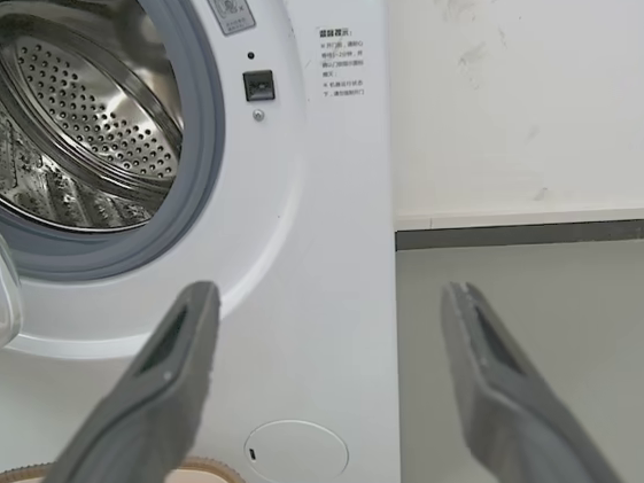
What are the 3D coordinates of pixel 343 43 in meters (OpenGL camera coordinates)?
(0.014, 0.137, -0.398)

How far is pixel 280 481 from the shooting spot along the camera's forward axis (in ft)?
2.08

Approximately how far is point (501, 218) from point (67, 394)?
2.691 feet

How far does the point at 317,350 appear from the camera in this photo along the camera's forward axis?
0.53m

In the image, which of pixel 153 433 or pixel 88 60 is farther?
pixel 88 60

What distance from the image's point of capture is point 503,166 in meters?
1.05

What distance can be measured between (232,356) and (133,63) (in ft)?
1.61

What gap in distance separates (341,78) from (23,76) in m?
0.64

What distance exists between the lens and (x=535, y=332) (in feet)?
2.91

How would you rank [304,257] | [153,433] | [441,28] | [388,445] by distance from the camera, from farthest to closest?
1. [441,28]
2. [388,445]
3. [304,257]
4. [153,433]

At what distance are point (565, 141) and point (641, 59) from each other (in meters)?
0.17

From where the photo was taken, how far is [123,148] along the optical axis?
0.87 metres

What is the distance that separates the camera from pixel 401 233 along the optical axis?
113.2cm

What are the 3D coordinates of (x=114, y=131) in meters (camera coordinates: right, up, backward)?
(-0.315, 0.166, -0.860)

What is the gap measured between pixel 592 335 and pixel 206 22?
29.22 inches

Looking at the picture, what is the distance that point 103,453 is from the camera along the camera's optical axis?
74mm

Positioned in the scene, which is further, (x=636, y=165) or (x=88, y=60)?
(x=636, y=165)

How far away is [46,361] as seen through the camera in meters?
0.56

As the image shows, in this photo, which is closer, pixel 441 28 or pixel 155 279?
pixel 155 279

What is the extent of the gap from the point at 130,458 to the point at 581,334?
35.96 inches

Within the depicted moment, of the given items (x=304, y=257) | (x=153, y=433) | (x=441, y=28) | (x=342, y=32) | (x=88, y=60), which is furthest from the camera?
(x=441, y=28)

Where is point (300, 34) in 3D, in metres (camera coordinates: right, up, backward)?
(-0.016, 0.142, -0.396)

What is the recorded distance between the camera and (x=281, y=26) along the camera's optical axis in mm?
411
